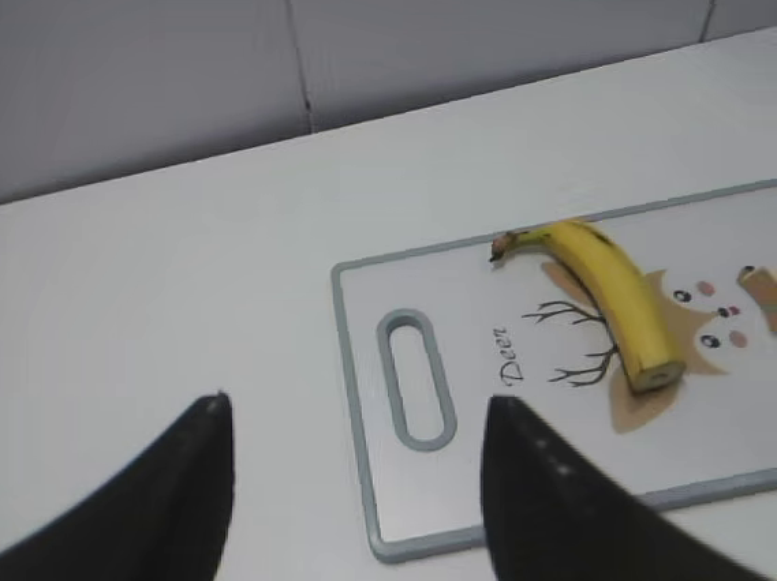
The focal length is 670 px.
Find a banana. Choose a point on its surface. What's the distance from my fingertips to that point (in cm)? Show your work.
Where the fingertips would meet: at (356, 443), depth ≈ 12.0 cm
Banana: at (623, 295), depth ≈ 43.6 cm
Forward = object depth − fingertip depth = 43.6 − 12.0 = 31.6 cm
Right of the fingertips ≈ 17.9 cm
Down from the fingertips ≈ -1.1 cm
Straight-line distance = √(forward² + right² + down²) = √(31.6² + 17.9² + (-1.1)²) = 36.3 cm
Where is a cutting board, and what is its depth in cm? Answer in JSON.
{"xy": [444, 329], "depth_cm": 48.0}
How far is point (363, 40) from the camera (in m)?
0.625
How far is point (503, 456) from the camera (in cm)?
10.4
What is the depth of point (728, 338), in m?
0.441
